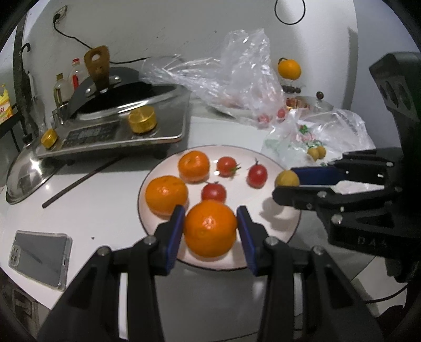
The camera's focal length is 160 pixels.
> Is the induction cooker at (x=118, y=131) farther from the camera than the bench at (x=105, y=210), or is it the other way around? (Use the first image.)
the induction cooker
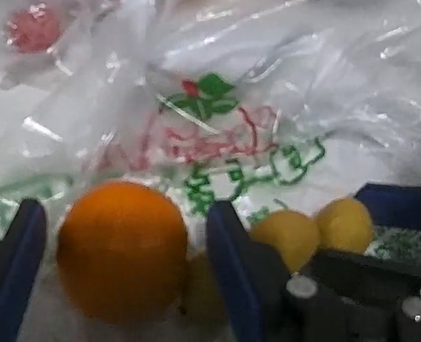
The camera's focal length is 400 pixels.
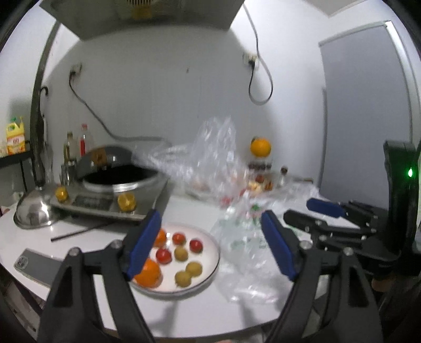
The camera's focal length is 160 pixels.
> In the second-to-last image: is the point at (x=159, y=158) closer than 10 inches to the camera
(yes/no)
Yes.
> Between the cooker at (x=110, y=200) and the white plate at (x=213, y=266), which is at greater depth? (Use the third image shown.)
The cooker is deeper.
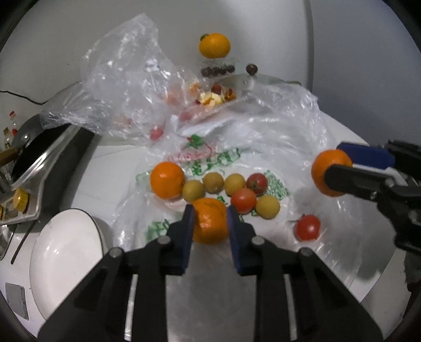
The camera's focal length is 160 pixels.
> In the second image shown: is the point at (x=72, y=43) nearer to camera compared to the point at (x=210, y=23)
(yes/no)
No.
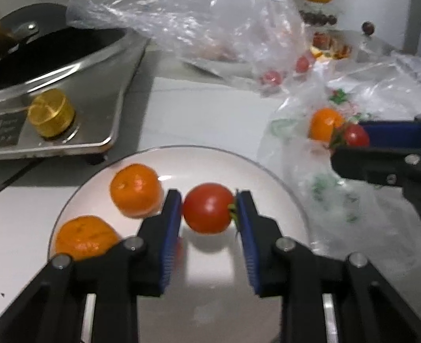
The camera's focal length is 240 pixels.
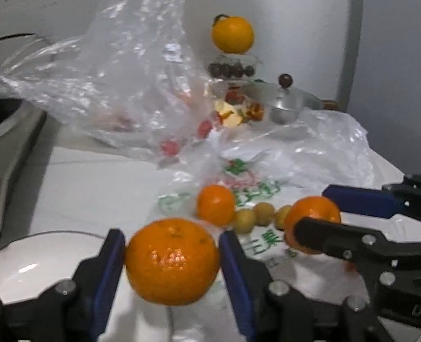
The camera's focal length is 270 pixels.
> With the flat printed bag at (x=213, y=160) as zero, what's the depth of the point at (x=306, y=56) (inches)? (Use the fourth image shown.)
Close to 12.6 inches.
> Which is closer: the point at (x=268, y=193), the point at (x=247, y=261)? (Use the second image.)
That would be the point at (x=247, y=261).
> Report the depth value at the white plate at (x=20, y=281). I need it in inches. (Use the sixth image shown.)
The white plate at (x=20, y=281) sits about 6.7 inches away.
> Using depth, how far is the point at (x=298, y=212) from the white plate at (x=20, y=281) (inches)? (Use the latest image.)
The distance is about 9.0 inches.
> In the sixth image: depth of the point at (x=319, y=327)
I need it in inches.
Depth: 2.7 inches.
